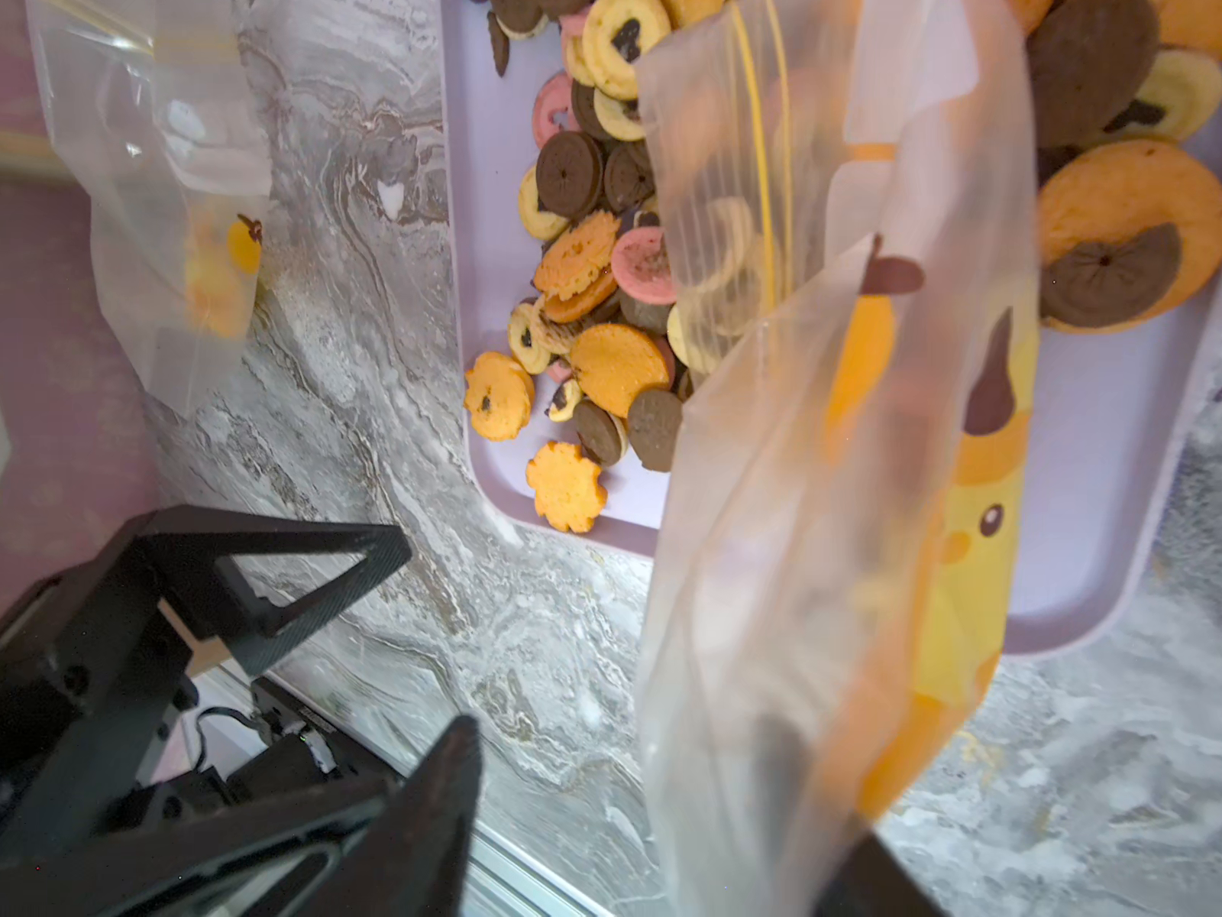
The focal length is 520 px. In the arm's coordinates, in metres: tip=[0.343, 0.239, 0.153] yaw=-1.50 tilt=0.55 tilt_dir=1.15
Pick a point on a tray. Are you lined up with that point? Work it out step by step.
Tray: at (1121, 387)
Spot straight below the gripper: (774, 511)
Gap right in the picture ≈ 0.099 m
Gap up in the picture ≈ 0.054 m
Picture right, in the arm's axes = (cos(yaw), sin(yaw)) = (cos(-1.50), sin(-1.50)) = (0.071, -0.997)
Picture up, in the arm's axes = (-sin(yaw), cos(yaw)) = (0.997, 0.071)
Move = gap right * picture right + gap up * picture up = 0.099 * (0.071, -0.997) + 0.054 * (0.997, 0.071) = (0.061, -0.095) m
New position = tip + move = (0.343, 0.239) + (0.061, -0.095) = (0.404, 0.144) m
Length of the move = sqrt(0.061^2 + (-0.095)^2) = 0.113 m
Lined up (within 0.02 m)? 0.113 >= 0.02, so no
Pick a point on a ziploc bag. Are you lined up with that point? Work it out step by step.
Ziploc bag: at (159, 138)
Spot straight below the gripper: (774, 511)
Gap right in the picture ≈ -0.309 m
Gap up in the picture ≈ 0.159 m
Picture right, in the arm's axes = (cos(yaw), sin(yaw)) = (cos(-1.50), sin(-1.50)) = (0.071, -0.997)
Picture up, in the arm's axes = (-sin(yaw), cos(yaw)) = (0.997, 0.071)
Move = gap right * picture right + gap up * picture up = -0.309 * (0.071, -0.997) + 0.159 * (0.997, 0.071) = (0.137, 0.319) m
New position = tip + move = (0.343, 0.239) + (0.137, 0.319) = (0.480, 0.558) m
Length of the move = sqrt(0.137^2 + 0.319^2) = 0.347 m
Lined up (within 0.02 m)? 0.347 >= 0.02, so no
